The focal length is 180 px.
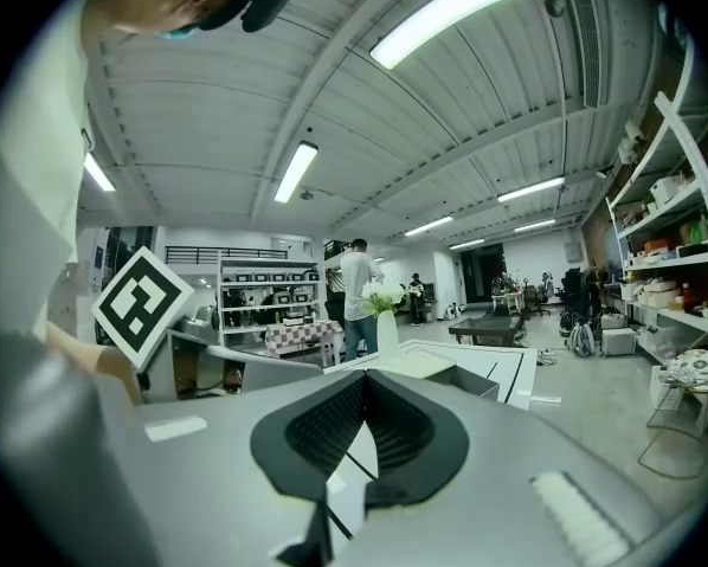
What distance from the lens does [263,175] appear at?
194.6 centimetres

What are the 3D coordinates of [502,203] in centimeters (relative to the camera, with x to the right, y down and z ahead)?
(296.1, -163.0, 273.2)

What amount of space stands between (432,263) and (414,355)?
4.78 m

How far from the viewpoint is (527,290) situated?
10.885ft

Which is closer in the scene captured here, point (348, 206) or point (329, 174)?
point (329, 174)

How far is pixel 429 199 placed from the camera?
312.5cm

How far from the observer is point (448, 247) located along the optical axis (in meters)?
4.86

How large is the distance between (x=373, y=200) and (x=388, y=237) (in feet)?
6.83

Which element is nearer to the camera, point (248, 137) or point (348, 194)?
point (248, 137)

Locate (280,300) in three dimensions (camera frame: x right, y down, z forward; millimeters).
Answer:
(-1402, 313, 3259)

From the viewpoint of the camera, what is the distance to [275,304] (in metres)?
3.13

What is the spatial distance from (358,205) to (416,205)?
119.3cm

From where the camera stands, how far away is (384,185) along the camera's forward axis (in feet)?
8.90

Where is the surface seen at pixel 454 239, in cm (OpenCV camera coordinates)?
(293.1, -129.6, 471.3)

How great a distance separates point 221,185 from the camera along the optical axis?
7.080ft

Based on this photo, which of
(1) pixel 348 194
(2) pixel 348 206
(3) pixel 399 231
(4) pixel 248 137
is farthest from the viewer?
(3) pixel 399 231

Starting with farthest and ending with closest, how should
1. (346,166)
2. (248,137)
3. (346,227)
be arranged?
(346,227) > (346,166) > (248,137)

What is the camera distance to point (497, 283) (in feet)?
10.02

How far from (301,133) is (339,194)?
4.537 feet

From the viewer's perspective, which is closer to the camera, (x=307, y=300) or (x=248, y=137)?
(x=248, y=137)

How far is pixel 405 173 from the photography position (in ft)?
7.84

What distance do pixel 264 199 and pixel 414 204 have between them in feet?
9.31

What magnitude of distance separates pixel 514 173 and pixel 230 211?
199.19 inches
